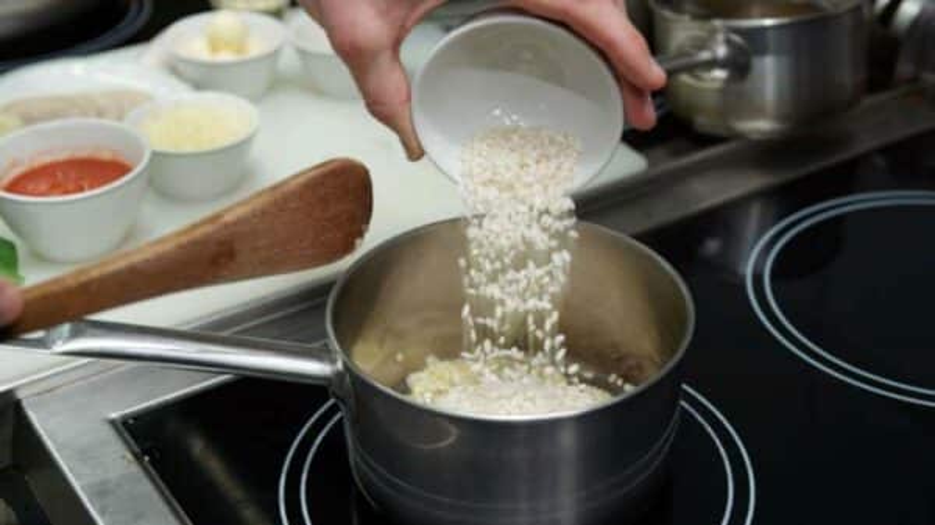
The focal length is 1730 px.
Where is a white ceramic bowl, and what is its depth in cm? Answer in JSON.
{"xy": [516, 89], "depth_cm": 86.8}
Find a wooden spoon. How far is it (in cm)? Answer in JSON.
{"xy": [222, 246], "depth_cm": 77.0}
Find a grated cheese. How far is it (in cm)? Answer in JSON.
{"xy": [194, 128], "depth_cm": 103.1}
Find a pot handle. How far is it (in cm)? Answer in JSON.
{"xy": [187, 349], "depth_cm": 74.6}
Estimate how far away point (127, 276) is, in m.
0.745
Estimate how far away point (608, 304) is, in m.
0.862
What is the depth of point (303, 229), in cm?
79.5
